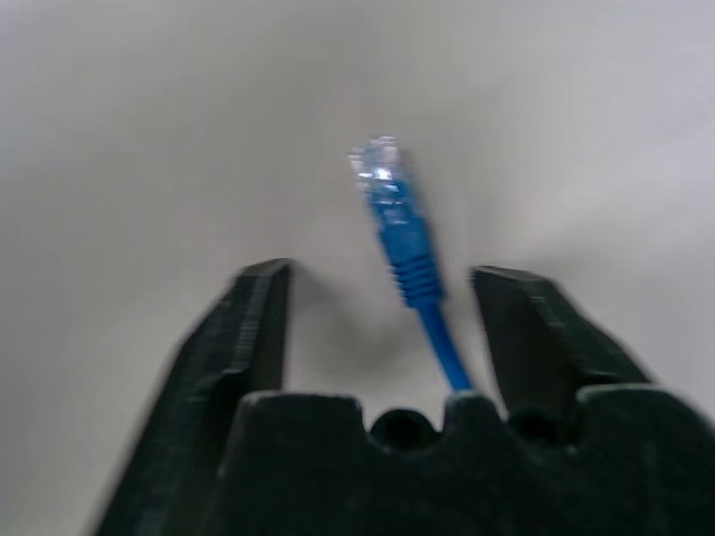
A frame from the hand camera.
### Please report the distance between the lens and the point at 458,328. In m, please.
0.109

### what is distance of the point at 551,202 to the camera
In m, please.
0.103

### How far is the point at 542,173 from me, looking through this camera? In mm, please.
102

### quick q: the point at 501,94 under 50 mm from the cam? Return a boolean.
False

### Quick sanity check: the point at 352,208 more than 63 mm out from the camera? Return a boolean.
True

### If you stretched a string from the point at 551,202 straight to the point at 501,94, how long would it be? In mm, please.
28

